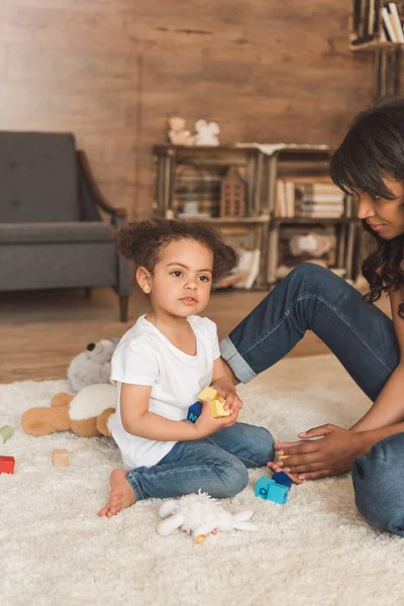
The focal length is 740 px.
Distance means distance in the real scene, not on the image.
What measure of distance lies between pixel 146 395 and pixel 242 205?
307 centimetres

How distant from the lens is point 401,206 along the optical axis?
1.45m

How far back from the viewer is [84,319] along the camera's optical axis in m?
3.51

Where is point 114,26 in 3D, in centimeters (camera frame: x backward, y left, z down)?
(-422, 50, -159)

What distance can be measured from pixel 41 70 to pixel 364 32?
2.02 m

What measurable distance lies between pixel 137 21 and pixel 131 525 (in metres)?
3.53

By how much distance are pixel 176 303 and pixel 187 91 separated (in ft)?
10.5

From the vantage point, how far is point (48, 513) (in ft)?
4.78

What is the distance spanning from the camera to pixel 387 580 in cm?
122

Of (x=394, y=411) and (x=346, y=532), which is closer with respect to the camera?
(x=346, y=532)

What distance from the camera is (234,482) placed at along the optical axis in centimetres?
150

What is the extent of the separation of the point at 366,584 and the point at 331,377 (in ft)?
4.44

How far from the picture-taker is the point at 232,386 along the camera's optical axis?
5.42 feet

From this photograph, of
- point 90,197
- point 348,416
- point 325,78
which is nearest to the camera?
point 348,416

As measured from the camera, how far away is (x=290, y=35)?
4637 millimetres

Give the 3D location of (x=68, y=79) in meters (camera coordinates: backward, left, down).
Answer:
(-4.18, 0.76, -1.27)

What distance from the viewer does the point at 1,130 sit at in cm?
399

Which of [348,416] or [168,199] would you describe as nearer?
[348,416]

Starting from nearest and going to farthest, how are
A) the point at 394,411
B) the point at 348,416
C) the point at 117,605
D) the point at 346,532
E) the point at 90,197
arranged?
the point at 117,605
the point at 346,532
the point at 394,411
the point at 348,416
the point at 90,197

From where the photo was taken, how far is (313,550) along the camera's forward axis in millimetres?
1320

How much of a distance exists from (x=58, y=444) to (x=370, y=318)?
0.82 metres

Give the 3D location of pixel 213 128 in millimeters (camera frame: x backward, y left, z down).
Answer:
(-4410, -70, -1044)
